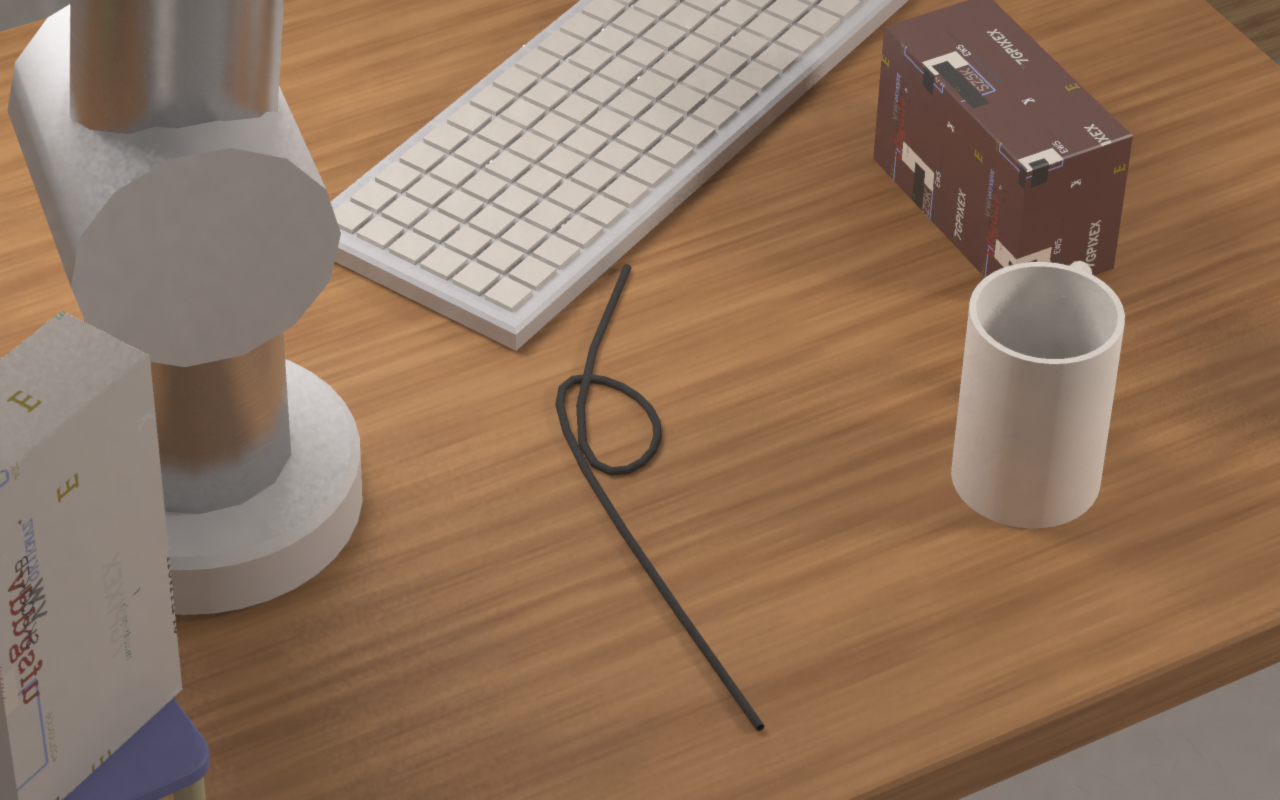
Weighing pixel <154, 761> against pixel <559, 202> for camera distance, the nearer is pixel <154, 761>.
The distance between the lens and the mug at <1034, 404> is 1.5 meters.
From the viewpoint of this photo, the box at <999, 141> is 1.6 meters away.
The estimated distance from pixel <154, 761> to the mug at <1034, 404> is 0.4 meters.
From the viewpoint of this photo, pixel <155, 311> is 1.4 meters away.
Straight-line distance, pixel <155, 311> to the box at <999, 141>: 0.4 meters.
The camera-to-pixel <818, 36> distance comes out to 1.8 meters.
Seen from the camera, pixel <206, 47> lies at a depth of 1.4 meters.
